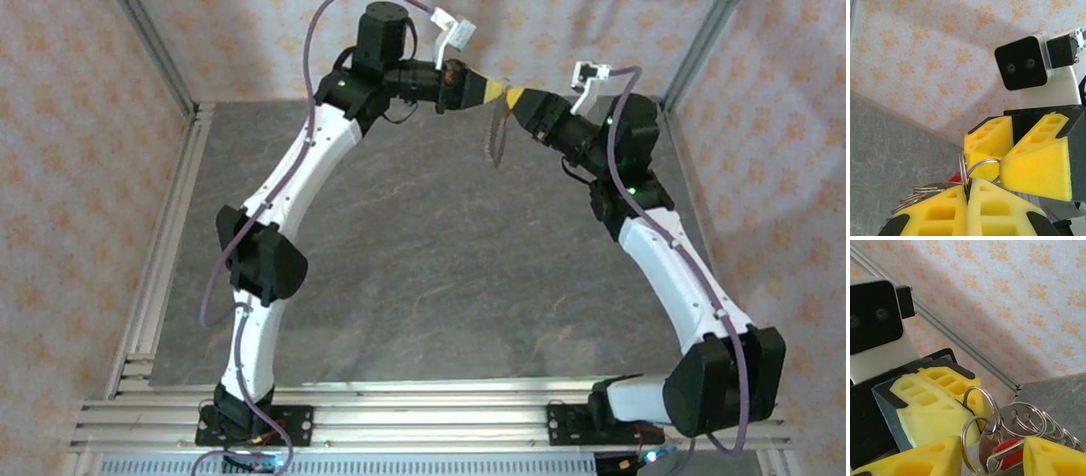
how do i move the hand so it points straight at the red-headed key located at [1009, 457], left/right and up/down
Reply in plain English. Go 0.6 centimeters right and 0.9 centimeters down.
